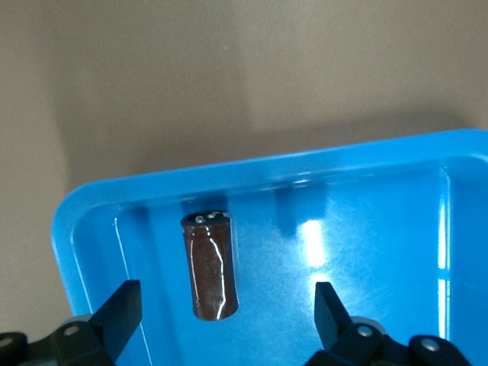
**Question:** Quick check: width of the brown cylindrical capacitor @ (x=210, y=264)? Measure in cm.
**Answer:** Somewhere near 2.6 centimetres.

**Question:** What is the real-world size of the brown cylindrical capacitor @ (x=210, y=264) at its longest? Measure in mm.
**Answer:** It's 65 millimetres long.

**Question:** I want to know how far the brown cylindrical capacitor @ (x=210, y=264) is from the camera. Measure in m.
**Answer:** Estimated at 0.168 metres.

